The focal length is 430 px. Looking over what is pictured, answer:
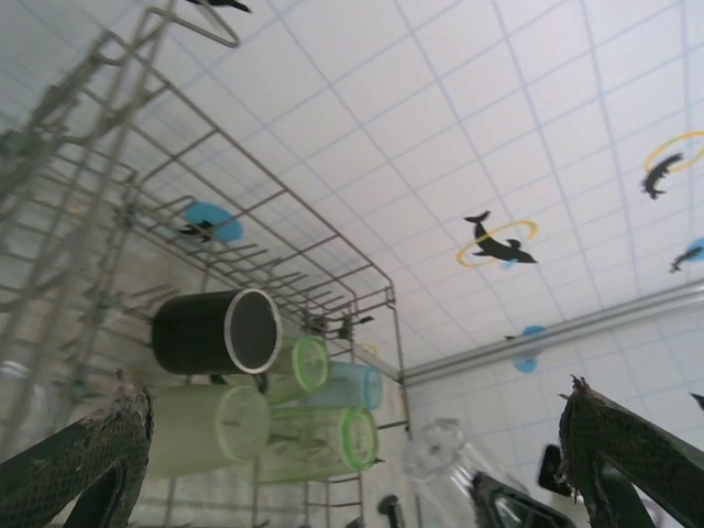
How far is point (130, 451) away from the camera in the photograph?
87mm

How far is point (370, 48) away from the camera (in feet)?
1.344

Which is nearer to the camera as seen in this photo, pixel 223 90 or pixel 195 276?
pixel 223 90

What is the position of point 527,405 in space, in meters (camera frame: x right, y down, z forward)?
(0.358, 0.282, 0.869)

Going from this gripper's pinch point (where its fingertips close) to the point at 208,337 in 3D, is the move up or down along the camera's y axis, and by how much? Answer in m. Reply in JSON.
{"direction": "down", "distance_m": 0.030}

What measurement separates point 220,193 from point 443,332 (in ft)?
1.807

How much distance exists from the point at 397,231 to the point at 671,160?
0.363m

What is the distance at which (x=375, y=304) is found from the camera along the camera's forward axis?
2.560ft

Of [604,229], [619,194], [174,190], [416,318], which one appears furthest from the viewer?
[416,318]

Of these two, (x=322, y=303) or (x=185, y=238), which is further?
(x=322, y=303)

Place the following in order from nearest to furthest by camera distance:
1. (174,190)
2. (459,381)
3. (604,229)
(174,190), (604,229), (459,381)

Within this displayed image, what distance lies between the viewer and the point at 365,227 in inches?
24.20

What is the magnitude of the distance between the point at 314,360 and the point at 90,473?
0.424 meters

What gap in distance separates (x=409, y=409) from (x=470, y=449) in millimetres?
677

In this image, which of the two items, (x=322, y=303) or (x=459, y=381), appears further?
(x=459, y=381)

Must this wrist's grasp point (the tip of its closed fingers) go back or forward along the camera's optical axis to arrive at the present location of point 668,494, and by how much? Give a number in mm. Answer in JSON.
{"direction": "back", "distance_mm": 31}

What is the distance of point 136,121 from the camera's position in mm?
453

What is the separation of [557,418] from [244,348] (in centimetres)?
69.6

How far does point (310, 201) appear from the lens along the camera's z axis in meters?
0.568

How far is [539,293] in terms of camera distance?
2.584ft

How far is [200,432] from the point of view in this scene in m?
0.323

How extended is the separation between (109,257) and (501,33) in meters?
0.448

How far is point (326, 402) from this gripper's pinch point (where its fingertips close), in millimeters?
477

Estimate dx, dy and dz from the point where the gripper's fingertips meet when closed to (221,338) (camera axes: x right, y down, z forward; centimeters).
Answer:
(-11.3, 3.0, 27.7)

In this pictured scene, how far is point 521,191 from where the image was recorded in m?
0.578

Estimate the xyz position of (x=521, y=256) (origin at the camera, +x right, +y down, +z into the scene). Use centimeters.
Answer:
(27.6, -1.5, 69.4)

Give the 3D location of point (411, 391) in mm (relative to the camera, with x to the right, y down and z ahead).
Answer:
(146, 297, 1025)
